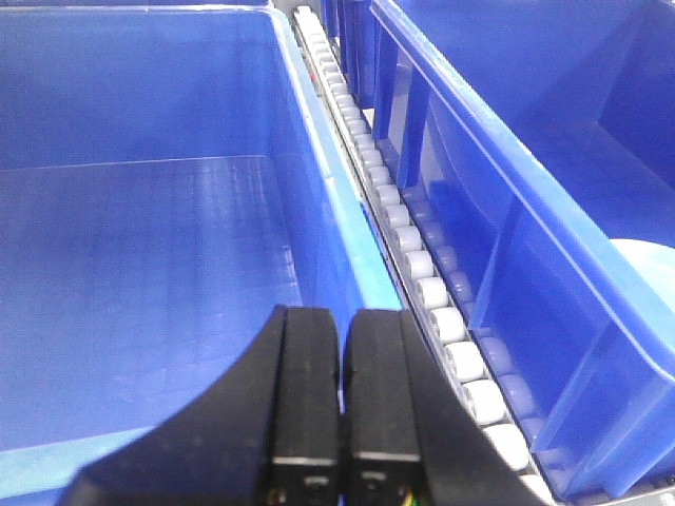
1. Please report the distance between the lens and the spot at pixel (438, 179). Report lengths in cm.
45.9 centimeters.
2. How far is the spot at pixel (126, 220) from me, looking through this camera? Report lengths in cm.
48.8 centimeters.
3. quick check: the spot at pixel (208, 141) or the spot at pixel (387, 357) closer to cam?
The spot at pixel (387, 357).
4. Please estimate how far the spot at pixel (159, 193) lies from the spot at pixel (248, 389). Report lengths in cm.
46.4 centimeters.
